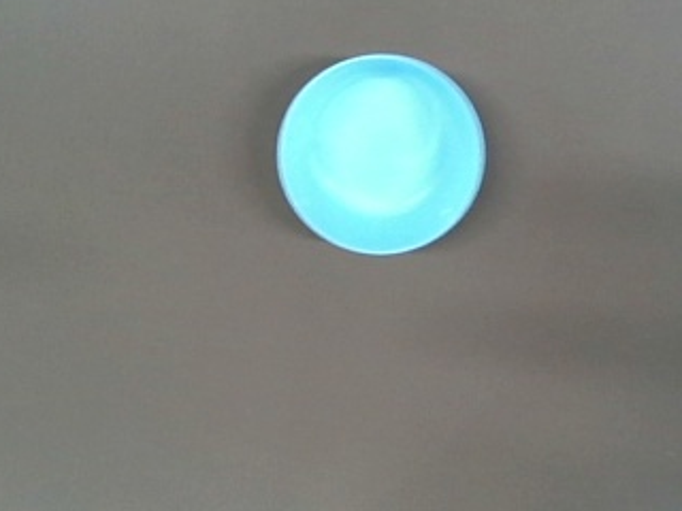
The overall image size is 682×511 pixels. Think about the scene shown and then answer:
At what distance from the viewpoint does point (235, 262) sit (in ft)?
1.830

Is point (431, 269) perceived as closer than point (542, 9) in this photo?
No

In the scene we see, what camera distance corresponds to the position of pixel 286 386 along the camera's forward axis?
58.4 centimetres

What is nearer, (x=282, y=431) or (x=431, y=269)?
(x=431, y=269)

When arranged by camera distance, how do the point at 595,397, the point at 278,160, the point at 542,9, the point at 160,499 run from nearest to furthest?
the point at 542,9, the point at 278,160, the point at 595,397, the point at 160,499

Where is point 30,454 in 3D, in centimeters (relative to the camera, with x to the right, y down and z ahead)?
(-22.5, 14.5, 61.3)

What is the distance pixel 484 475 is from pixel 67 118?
0.379 metres

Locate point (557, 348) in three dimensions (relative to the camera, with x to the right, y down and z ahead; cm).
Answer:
(14.9, 6.4, 56.2)

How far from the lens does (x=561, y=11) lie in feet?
1.620

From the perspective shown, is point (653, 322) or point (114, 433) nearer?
point (653, 322)

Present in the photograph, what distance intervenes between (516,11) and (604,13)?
5.3cm

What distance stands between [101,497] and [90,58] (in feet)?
1.047

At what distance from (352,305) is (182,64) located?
0.192 metres

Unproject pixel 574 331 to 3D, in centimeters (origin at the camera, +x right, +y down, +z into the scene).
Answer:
(16.0, 5.2, 55.8)

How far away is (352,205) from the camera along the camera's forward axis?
0.533 meters

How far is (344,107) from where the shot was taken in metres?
0.517

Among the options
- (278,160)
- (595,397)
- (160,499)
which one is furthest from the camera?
(160,499)

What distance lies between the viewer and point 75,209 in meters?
0.552

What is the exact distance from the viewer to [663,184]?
1.715ft

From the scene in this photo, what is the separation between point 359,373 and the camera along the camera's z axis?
578 millimetres

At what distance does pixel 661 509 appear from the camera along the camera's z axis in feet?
1.959

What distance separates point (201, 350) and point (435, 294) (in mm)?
167

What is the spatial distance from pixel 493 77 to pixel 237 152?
6.65 inches
